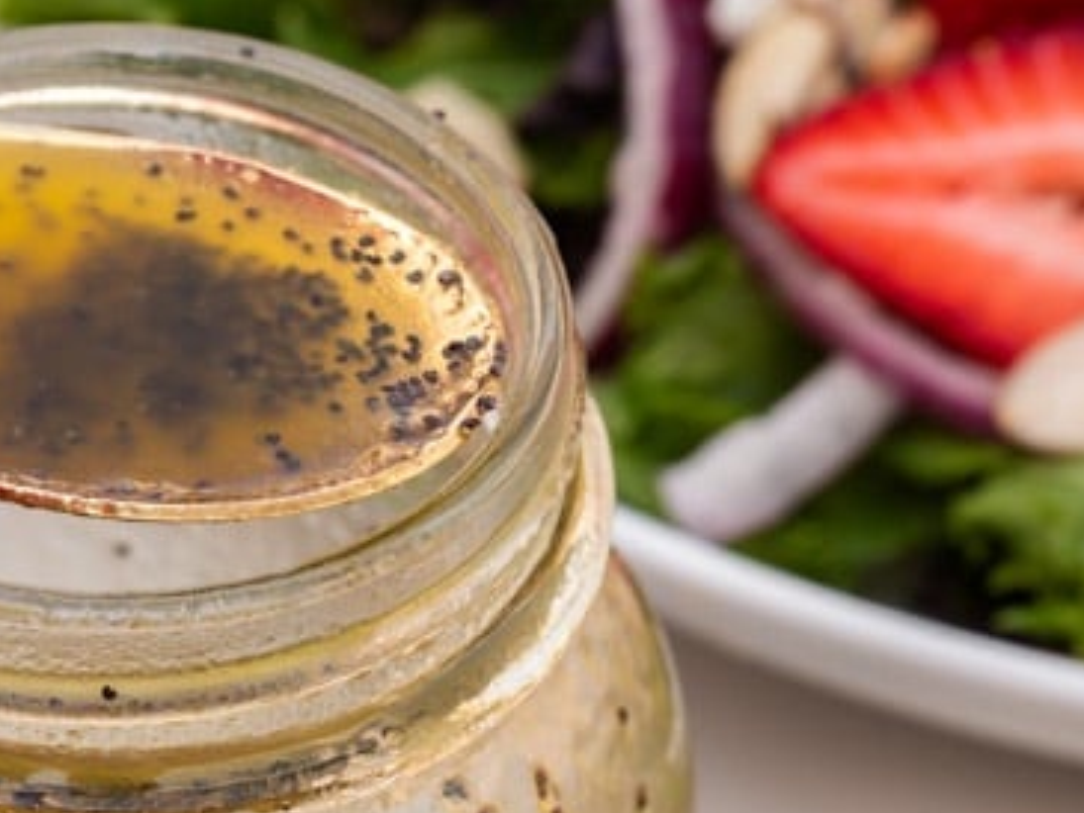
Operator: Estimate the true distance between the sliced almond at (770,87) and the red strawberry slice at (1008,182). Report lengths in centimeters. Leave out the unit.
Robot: 2.6
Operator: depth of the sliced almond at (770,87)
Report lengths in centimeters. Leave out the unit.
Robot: 49.4
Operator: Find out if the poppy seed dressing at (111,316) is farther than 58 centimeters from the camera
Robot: no
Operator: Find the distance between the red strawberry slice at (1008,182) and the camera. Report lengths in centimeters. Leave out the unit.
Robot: 48.2
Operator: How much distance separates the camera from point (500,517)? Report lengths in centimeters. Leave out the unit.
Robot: 33.5
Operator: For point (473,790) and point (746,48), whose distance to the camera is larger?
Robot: point (746,48)
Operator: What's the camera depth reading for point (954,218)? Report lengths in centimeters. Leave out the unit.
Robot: 48.0
